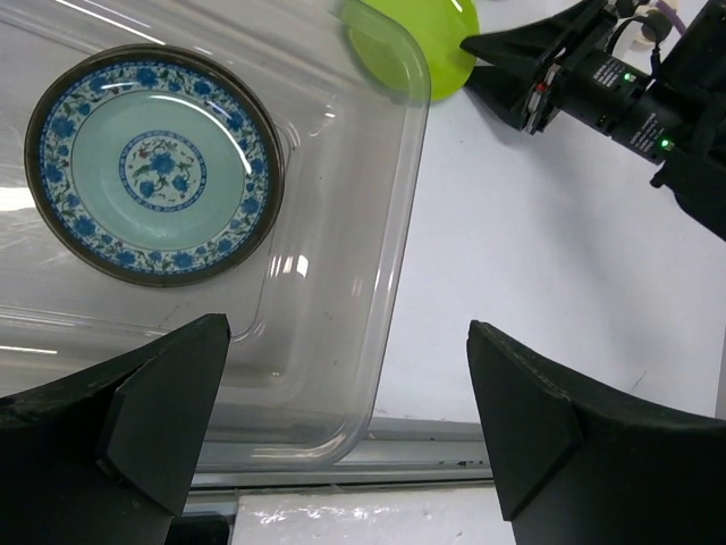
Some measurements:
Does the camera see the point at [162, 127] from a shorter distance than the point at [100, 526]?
No

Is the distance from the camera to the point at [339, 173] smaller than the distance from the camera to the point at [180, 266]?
No

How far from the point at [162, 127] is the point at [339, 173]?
About 14.5 centimetres

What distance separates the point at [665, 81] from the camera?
About 34.8 centimetres

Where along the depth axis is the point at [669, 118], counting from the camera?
About 35.2 centimetres

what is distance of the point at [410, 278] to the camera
About 42.2 centimetres

